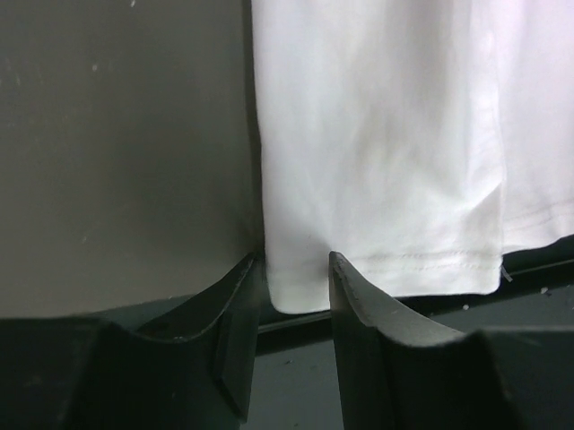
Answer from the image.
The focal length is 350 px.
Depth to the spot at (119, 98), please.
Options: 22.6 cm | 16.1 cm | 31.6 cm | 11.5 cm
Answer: 11.5 cm
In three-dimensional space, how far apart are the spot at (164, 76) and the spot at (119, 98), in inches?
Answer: 0.6 in
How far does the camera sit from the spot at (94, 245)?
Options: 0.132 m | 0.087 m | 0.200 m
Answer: 0.132 m
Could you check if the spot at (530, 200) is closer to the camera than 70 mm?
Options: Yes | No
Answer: No
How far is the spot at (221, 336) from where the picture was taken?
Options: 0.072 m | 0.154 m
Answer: 0.072 m
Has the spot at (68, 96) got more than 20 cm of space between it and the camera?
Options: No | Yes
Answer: No
